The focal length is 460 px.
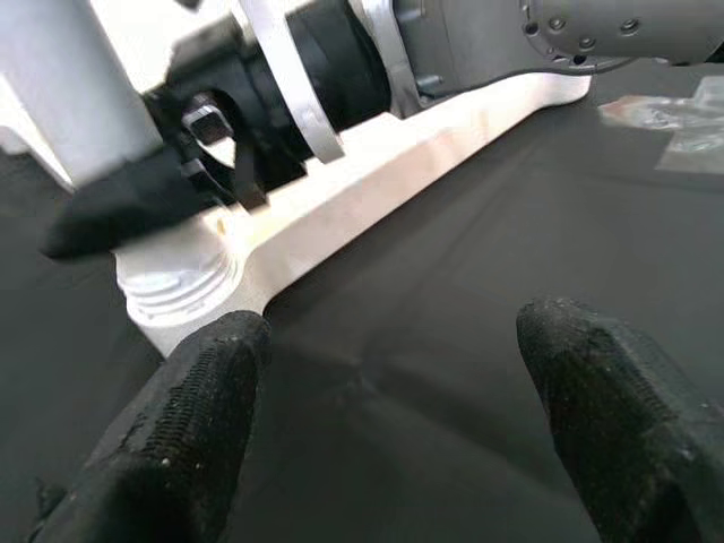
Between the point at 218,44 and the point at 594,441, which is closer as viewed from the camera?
the point at 594,441

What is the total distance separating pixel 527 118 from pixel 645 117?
8.7cm

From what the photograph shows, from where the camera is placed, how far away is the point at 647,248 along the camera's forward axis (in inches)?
9.80

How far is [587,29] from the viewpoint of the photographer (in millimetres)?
138

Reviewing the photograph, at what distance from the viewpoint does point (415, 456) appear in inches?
7.34

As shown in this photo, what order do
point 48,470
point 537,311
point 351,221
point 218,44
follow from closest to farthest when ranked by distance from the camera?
point 537,311
point 218,44
point 48,470
point 351,221

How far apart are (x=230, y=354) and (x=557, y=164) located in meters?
0.305

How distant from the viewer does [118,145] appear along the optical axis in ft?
0.542

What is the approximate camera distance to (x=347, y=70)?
15.1 centimetres

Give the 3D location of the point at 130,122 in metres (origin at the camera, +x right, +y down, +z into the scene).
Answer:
(-0.084, -0.054, 0.165)

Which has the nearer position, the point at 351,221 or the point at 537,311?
the point at 537,311

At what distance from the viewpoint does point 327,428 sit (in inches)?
8.04

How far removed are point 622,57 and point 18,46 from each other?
20.2cm

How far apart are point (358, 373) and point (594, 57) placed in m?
0.158

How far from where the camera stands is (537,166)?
0.325m

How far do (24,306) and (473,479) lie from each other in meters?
0.306

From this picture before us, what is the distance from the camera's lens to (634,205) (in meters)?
0.277

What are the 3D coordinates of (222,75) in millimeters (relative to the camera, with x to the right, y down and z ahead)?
(-47, -66, 153)

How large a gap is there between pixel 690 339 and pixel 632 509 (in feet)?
0.583

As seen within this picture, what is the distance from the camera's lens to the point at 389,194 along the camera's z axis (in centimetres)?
30.4

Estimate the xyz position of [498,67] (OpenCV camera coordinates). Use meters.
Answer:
(0.044, -0.067, 0.149)

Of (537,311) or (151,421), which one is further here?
(537,311)

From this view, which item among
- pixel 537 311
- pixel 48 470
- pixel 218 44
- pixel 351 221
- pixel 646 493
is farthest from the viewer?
pixel 351 221
